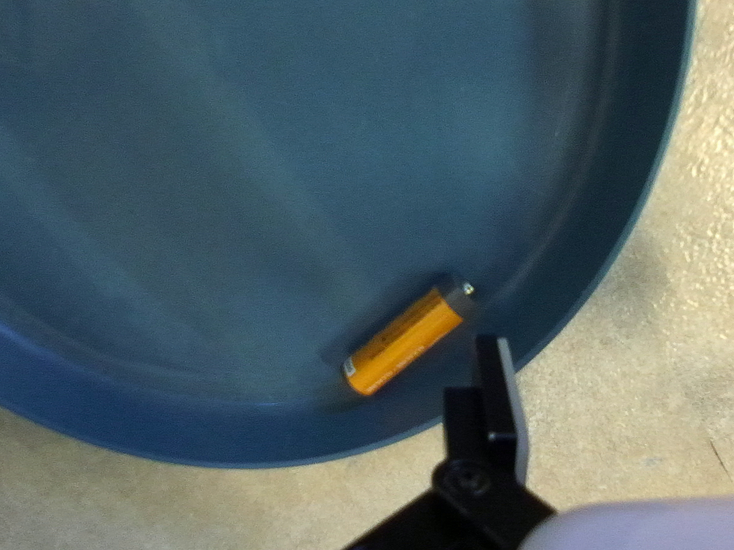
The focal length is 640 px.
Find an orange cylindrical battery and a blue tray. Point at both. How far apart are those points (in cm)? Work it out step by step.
Orange cylindrical battery: at (440, 310), depth: about 19.2 cm
Blue tray: at (176, 175), depth: about 19.1 cm
Offset across the image: about 8.8 cm
Depth offset = 19.2 - 19.1 = 0.1 cm
Distance = sqrt(offset across the image^2 + depth offset^2) = sqrt(8.8^2 + 0.1^2) = 8.8 cm
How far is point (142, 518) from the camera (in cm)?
24.8
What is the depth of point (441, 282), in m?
0.200
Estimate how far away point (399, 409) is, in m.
0.205
